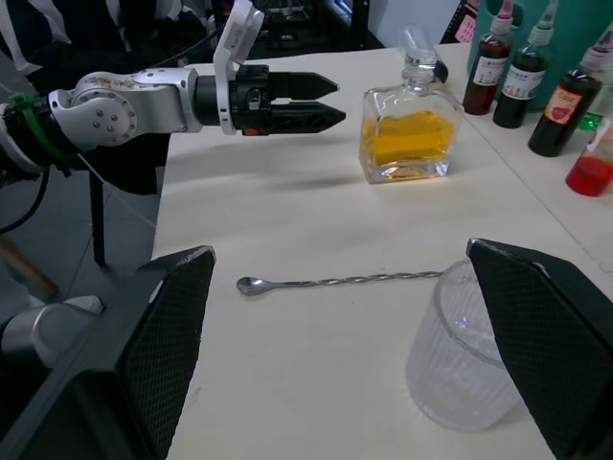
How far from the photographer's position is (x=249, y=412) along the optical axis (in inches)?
9.64

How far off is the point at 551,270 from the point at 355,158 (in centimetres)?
37.7

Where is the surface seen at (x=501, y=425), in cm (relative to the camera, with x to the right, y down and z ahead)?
(12.5, 12.8, 23.8)

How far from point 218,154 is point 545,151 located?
1.251 ft

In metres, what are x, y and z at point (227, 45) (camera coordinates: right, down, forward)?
(-0.067, -0.154, 0.322)

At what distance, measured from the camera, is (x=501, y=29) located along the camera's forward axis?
0.435m

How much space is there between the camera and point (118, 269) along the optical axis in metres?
1.257

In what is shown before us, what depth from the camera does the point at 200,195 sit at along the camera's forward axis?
396mm

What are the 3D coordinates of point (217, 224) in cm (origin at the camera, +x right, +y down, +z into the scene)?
(-8.5, 0.0, 36.6)

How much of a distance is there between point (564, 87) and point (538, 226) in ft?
0.513

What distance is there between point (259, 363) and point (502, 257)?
8.56 inches

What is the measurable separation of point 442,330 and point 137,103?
31.4 centimetres

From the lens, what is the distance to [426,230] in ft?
1.179

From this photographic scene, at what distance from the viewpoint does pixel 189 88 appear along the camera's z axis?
0.345 metres

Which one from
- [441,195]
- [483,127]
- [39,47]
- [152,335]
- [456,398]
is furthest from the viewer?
[39,47]

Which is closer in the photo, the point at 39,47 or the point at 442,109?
the point at 442,109

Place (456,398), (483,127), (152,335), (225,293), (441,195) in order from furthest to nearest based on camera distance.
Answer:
(483,127)
(441,195)
(225,293)
(456,398)
(152,335)

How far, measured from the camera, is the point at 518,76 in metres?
0.438

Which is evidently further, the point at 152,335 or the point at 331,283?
the point at 331,283

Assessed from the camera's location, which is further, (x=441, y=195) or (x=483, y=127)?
(x=483, y=127)

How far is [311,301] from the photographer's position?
30.4cm

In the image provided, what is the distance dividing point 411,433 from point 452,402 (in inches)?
1.67

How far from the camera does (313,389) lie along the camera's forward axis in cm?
25.6
